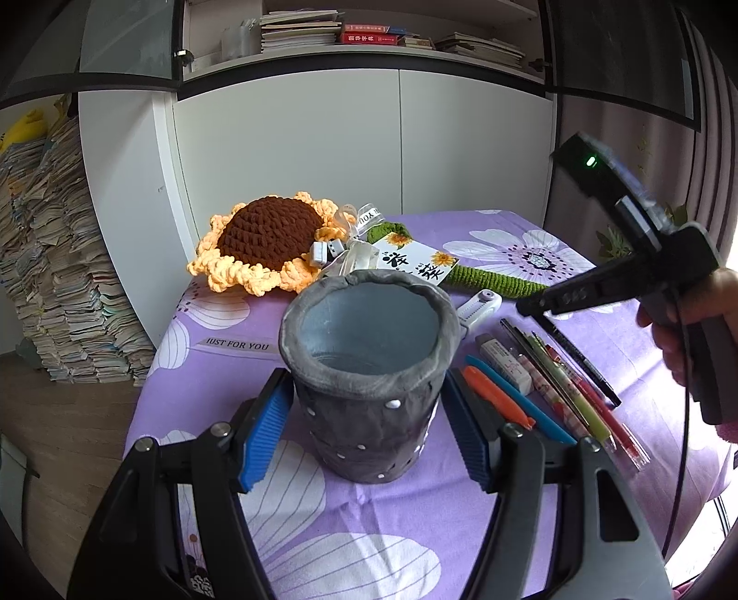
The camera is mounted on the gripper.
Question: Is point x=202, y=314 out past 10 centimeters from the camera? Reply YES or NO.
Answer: YES

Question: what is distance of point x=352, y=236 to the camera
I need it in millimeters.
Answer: I'd estimate 291 millimeters.

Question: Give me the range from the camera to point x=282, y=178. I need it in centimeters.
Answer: 58.2 centimeters.

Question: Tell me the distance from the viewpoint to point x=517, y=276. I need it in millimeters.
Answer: Approximately 316 millimeters.

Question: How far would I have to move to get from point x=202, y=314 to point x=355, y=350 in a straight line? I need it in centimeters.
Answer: 22.8 centimeters

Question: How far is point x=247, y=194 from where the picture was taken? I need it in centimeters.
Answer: The depth is 58.0 centimeters.

